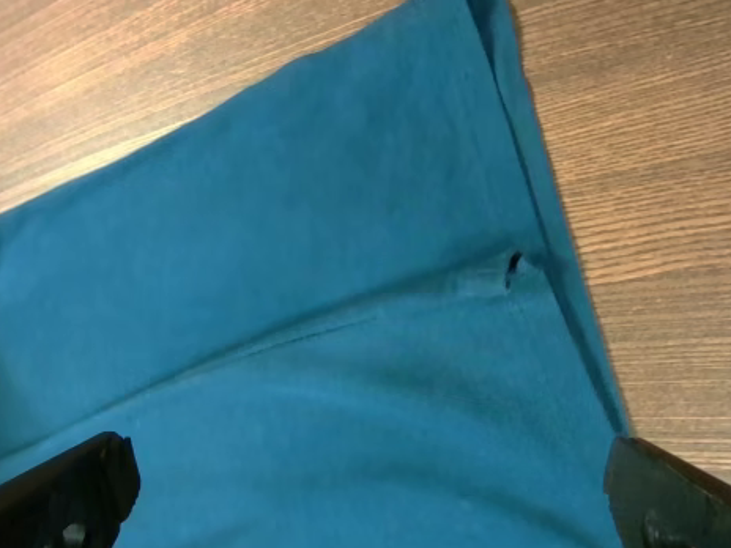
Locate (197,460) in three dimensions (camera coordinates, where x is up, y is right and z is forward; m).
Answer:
(-0.122, -0.109, 0.333)

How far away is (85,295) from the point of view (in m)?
0.38

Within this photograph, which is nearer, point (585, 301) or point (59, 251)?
point (585, 301)

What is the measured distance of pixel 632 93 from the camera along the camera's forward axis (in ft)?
0.78

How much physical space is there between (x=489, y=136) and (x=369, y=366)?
0.458 ft

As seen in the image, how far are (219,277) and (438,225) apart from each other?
0.15m

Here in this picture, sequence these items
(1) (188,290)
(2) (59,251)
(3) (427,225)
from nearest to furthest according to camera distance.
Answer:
(3) (427,225) < (1) (188,290) < (2) (59,251)

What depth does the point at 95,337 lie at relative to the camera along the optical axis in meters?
0.38

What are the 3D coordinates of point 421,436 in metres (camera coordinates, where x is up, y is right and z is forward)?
(-0.087, 0.030, 0.273)

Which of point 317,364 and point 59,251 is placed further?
point 59,251

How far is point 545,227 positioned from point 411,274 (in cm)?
7.3

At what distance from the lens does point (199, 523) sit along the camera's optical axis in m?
0.33

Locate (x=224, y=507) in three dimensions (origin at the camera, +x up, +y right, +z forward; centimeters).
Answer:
(-14.8, -8.9, 32.4)

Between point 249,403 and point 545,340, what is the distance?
0.593ft

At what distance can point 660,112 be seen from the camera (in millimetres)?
232

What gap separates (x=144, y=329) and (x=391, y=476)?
7.78 inches

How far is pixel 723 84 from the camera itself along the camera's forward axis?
0.22 m

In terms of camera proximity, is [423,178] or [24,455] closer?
[423,178]

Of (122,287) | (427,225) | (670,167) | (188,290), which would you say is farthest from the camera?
(122,287)

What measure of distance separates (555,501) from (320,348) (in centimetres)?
14.6

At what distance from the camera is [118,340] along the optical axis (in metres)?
0.36

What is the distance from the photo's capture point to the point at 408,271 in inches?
10.98

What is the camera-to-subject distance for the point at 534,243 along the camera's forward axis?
0.830 ft
